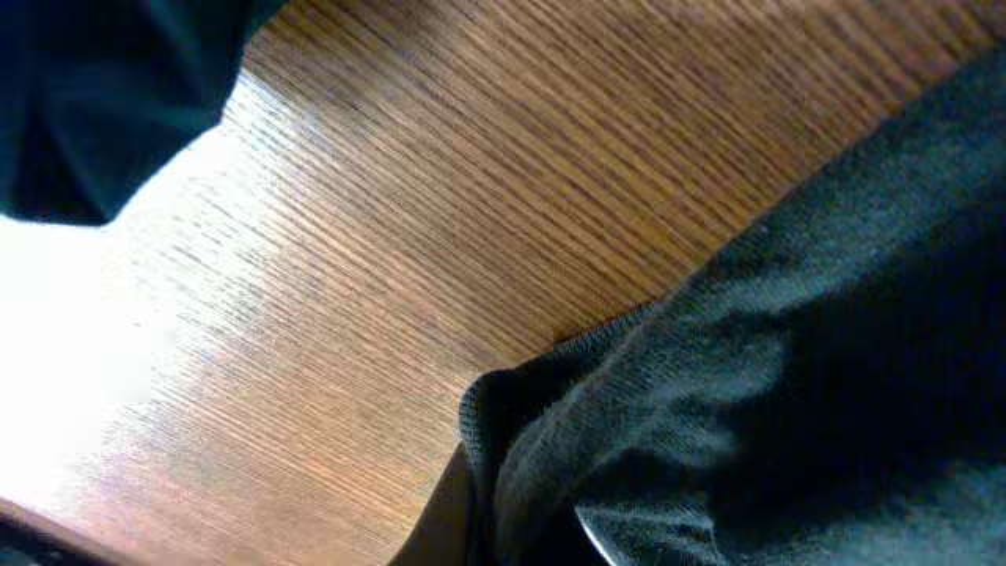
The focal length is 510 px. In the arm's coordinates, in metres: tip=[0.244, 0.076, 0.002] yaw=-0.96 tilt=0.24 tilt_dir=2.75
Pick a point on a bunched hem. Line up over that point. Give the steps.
Bunched hem: at (629, 411)
Going straight down, the gripper lands at: (510, 422)
Offset right in the picture ≈ 0.021 m
Offset up in the picture ≈ 0.013 m
Picture right, in the arm's axes = (cos(yaw), sin(yaw)) = (cos(-0.96), sin(-0.96)) = (0.574, -0.819)
Picture up, in the arm's axes = (-sin(yaw), cos(yaw)) = (0.819, 0.574)
Move = offset right × picture right + offset up × picture up = 0.021 × (0.574, -0.819) + 0.013 × (0.819, 0.574) = (0.023, -0.010) m
New position = tip + move = (0.244, 0.076) + (0.023, -0.010) = (0.267, 0.066) m
Length of the move = √(0.023² + (-0.010)²) = 0.025 m
Lined up to begin with (within 0.02 m)? 0.025 ≥ 0.02, so no
